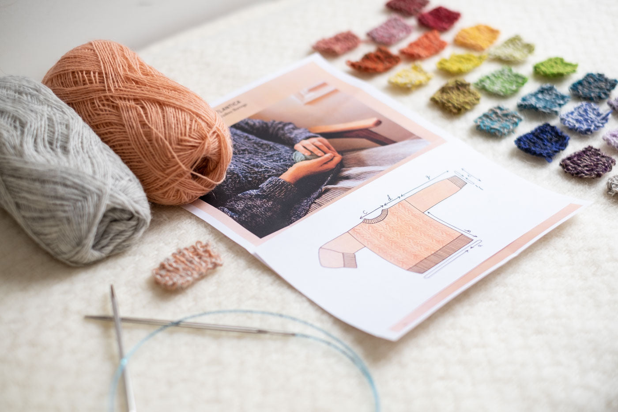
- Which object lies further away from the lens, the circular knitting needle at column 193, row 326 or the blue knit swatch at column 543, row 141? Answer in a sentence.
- Seen from the camera, of the circular knitting needle at column 193, row 326 and the blue knit swatch at column 543, row 141 the further one is the blue knit swatch.
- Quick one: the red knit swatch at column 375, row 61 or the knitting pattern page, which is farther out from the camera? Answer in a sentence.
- Between the knitting pattern page and the red knit swatch at column 375, row 61, the greater distance from the camera belongs to the red knit swatch.
